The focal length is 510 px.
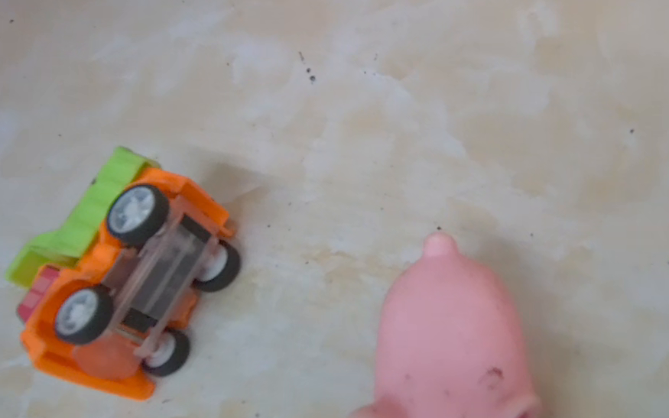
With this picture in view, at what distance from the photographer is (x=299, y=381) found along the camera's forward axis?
0.125 m

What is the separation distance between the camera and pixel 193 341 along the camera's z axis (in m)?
0.141

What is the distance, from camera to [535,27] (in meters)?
0.149

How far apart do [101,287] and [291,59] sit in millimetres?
89

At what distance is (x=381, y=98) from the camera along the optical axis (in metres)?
0.157

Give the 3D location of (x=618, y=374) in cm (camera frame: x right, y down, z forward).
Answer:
(6.0, 3.3, 9.8)

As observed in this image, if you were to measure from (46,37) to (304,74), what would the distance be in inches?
4.36

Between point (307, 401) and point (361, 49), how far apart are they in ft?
0.336

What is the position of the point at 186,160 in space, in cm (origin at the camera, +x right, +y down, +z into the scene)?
(-4.2, -1.4, 17.2)

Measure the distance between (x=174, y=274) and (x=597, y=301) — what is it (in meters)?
0.099

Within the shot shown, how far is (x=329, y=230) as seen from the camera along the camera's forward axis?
5.57 inches

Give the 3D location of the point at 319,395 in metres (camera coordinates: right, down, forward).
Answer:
(-0.002, 0.040, 0.122)

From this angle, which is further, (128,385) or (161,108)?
(161,108)

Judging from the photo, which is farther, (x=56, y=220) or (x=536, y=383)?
(x=56, y=220)

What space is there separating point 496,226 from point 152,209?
3.08 inches

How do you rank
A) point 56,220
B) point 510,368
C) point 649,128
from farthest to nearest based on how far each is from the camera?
point 56,220, point 649,128, point 510,368

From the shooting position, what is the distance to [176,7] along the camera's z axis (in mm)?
210

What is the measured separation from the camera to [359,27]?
0.572 ft

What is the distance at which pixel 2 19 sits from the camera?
0.241 m

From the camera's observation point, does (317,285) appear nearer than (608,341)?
No

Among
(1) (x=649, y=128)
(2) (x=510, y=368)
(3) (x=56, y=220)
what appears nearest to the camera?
(2) (x=510, y=368)

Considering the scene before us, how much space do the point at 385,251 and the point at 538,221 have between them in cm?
4.0

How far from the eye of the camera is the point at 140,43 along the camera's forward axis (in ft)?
0.678
